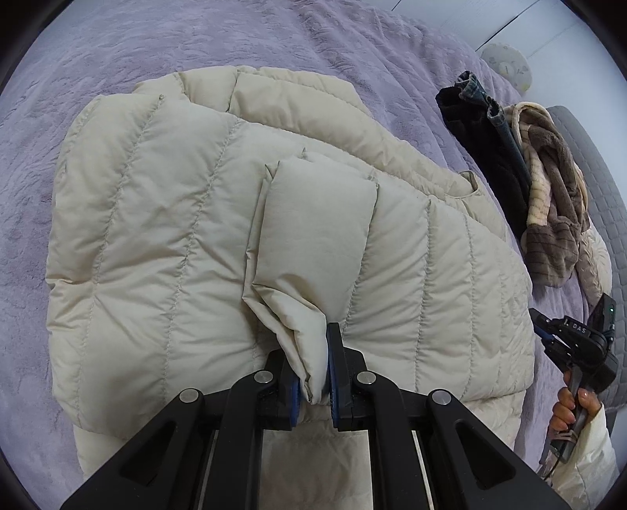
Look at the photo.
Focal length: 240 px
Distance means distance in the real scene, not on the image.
- how far the point at (x=415, y=280) from the point at (x=483, y=404)
- 138 mm
- How much distance separates the camera from the point at (x=188, y=208)?
- 87 mm
- Camera distance of the point at (x=354, y=195)?
- 104 mm
